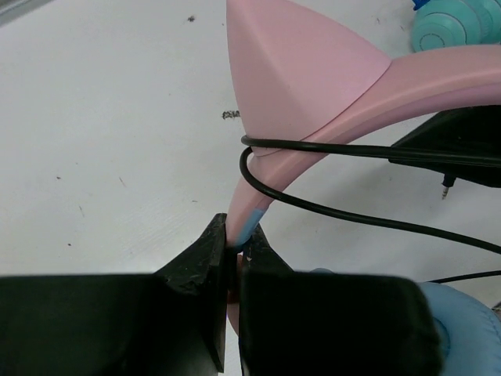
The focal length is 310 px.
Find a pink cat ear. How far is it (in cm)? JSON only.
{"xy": [301, 66], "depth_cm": 8.0}
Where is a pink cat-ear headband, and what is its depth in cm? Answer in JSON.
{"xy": [311, 82], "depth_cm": 8.0}
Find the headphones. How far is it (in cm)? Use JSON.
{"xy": [444, 23], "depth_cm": 37.5}
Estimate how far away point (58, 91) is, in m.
0.438
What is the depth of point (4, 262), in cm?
38.9
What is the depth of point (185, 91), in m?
0.435
